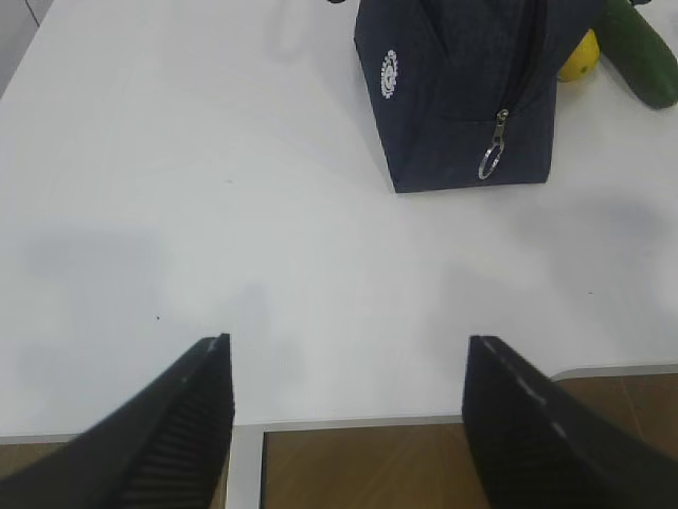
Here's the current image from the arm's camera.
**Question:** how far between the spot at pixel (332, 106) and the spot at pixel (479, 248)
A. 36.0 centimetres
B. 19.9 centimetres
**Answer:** B

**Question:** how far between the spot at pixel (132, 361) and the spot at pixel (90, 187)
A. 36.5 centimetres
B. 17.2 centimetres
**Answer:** B

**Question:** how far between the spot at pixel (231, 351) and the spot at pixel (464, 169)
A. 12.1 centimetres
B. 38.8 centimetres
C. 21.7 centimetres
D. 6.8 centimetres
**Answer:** C

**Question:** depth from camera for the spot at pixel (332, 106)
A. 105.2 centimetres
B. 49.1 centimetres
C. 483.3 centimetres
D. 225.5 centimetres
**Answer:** B

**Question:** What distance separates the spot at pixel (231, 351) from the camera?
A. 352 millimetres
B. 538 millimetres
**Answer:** A

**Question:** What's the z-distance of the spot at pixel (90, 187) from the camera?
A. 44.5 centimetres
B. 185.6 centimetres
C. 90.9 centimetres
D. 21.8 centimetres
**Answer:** A

